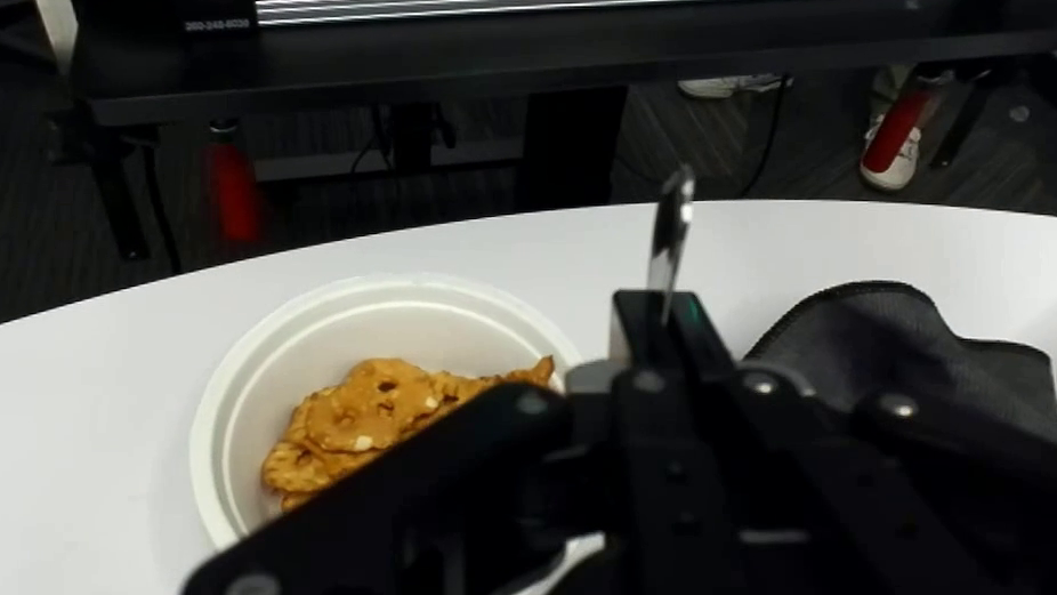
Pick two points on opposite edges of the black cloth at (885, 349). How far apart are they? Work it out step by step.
Actual size ≈ 12.8 cm
Edge pixels: (767, 332), (1051, 373)
Size in the image = √((1051 - 767)² + (373 - 332)²) = 287 px
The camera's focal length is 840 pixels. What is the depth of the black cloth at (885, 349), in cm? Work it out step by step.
Depth = focal length · actual size / size in the image = 840 · 12.8 / 287 = 37.5 cm
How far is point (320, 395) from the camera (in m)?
0.36
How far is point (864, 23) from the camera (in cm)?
49.0
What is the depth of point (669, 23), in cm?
47.2
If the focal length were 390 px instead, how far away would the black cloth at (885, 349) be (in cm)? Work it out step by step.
Depth = focal length · actual size / size in the image = 390 · 12.8 / 287 = 17.4 cm
